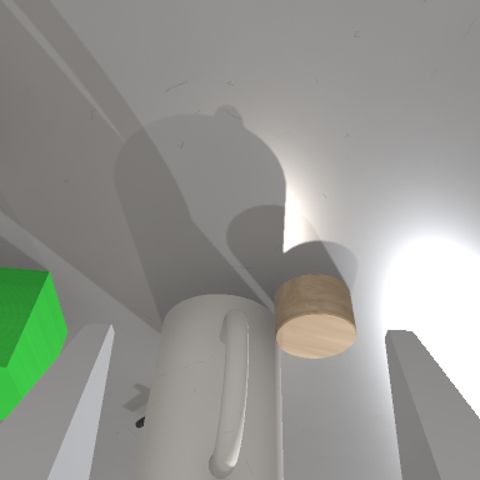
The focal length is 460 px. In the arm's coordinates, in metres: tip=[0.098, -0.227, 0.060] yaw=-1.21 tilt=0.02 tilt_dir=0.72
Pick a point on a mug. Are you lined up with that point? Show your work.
Mug: at (199, 393)
Where the gripper would land: (255, 158)
Error right in the picture ≈ -0.023 m
Error up in the picture ≈ -0.093 m
Picture right, in the arm's axes = (cos(yaw), sin(yaw)) = (cos(-1.21), sin(-1.21)) = (0.353, -0.936)
Picture up, in the arm's axes = (-sin(yaw), cos(yaw)) = (0.936, 0.353)
Move = error right * picture right + error up * picture up = -0.023 * (0.353, -0.936) + (-0.093) * (0.936, 0.353) = (-0.095, -0.011) m
Target = tip + move = (0.098, -0.227) + (-0.095, -0.011) = (0.003, -0.238) m
Distance to move = sqrt((-0.095)^2 + (-0.011)^2) = 0.096 m
Lined up (within 0.02 m)? 0.096 >= 0.02, so no
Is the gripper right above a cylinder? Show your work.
Cylinder: at (314, 316)
Where the gripper would land: (255, 158)
Error right in the picture ≈ 0.032 m
Error up in the picture ≈ -0.075 m
Picture right, in the arm's axes = (cos(yaw), sin(yaw)) = (cos(-1.21), sin(-1.21)) = (0.353, -0.936)
Picture up, in the arm's axes = (-sin(yaw), cos(yaw)) = (0.936, 0.353)
Move = error right * picture right + error up * picture up = 0.032 * (0.353, -0.936) + (-0.075) * (0.936, 0.353) = (-0.059, -0.056) m
Target = tip + move = (0.098, -0.227) + (-0.059, -0.056) = (0.039, -0.283) m
Distance to move = sqrt((-0.059)^2 + (-0.056)^2) = 0.081 m
Lined up (within 0.02 m)? 0.081 >= 0.02, so no
